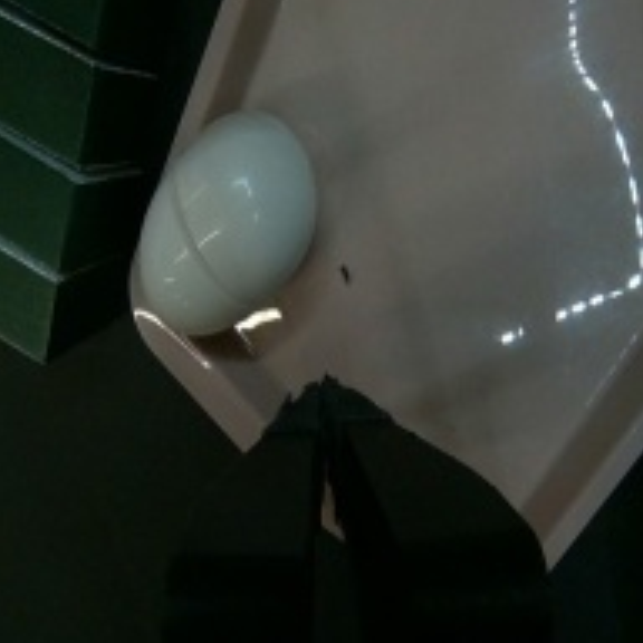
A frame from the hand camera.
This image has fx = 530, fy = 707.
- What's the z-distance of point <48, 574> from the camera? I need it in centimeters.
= 22.2
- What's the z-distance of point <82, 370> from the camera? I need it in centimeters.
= 20.1
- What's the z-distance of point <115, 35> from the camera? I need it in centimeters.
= 14.3
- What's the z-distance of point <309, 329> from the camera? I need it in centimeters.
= 17.2
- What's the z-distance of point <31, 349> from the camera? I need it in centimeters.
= 15.4
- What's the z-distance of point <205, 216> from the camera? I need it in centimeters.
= 13.7
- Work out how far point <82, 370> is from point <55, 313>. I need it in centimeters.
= 5.5
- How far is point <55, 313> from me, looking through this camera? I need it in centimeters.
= 15.2
